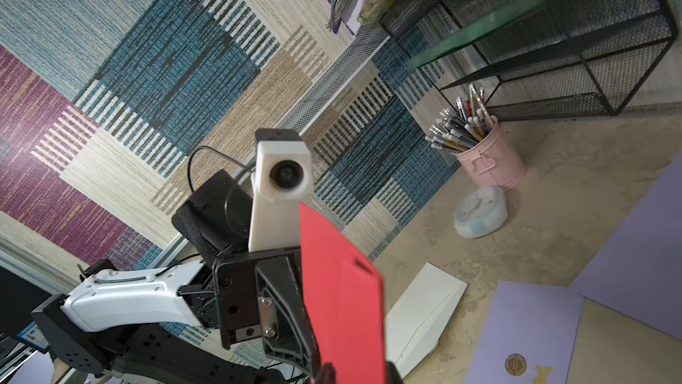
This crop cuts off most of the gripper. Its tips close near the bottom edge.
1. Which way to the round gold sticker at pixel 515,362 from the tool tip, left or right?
right
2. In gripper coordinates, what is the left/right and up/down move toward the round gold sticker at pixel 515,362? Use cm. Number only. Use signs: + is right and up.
[19.4, -20.1]
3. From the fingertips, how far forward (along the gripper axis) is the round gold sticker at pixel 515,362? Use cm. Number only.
16.8
